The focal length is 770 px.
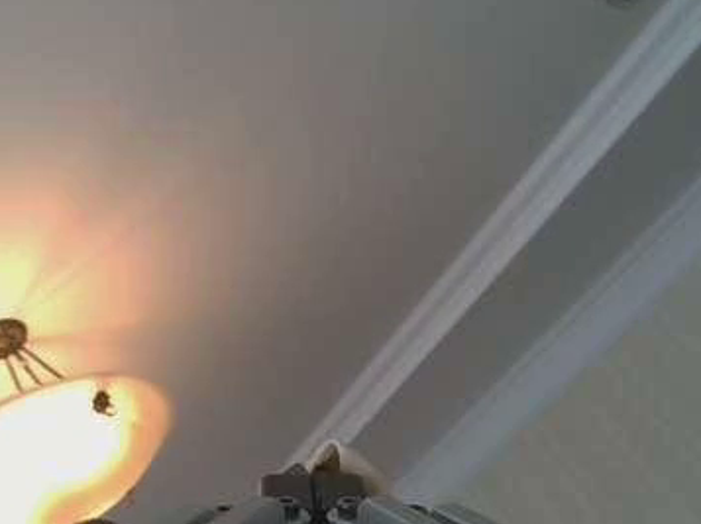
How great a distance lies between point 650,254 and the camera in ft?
8.841

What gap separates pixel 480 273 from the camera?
7.477 ft

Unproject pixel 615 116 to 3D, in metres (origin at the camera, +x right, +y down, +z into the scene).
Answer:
(0.647, -0.355, 1.998)

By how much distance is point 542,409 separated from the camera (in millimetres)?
2938

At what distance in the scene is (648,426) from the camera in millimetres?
2686

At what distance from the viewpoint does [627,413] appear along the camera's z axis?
273.8cm

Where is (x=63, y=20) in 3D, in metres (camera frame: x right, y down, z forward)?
(-0.426, -0.360, 1.125)

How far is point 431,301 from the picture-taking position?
7.734ft

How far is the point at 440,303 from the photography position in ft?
7.720

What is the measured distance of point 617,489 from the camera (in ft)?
8.877

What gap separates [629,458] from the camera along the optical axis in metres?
2.700
